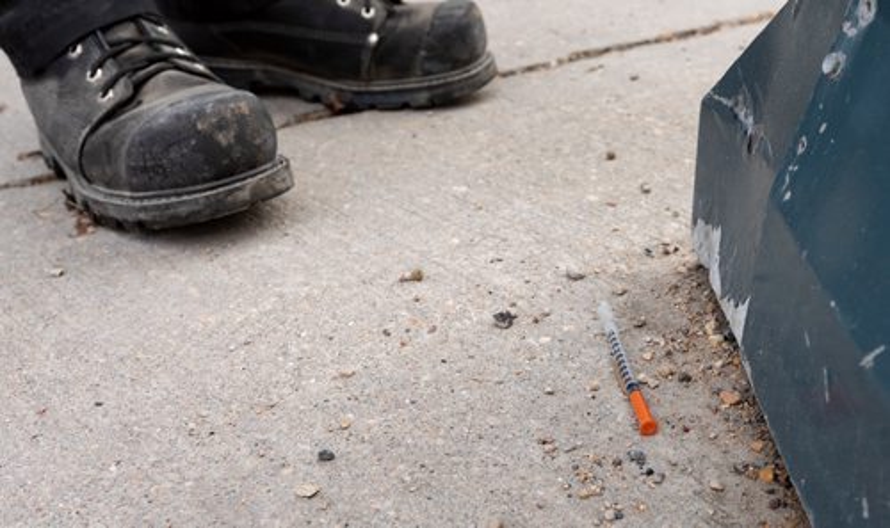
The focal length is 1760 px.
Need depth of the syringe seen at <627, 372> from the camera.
97.1 centimeters.
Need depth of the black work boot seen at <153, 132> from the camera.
113.7 centimeters.
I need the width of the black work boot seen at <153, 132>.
11.9 centimeters.
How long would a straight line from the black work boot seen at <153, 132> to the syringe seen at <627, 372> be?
36.3 centimeters.
